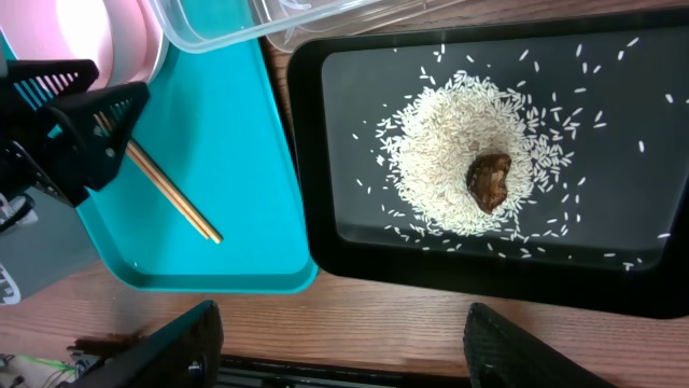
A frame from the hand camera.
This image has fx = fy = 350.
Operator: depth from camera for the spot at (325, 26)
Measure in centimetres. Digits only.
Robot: 26.0
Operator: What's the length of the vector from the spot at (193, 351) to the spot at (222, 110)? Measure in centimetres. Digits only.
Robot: 27.5
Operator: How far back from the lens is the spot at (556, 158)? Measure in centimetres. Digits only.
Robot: 24.8
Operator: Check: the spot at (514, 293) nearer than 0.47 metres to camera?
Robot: yes
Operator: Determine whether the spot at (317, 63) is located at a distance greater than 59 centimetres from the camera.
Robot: no
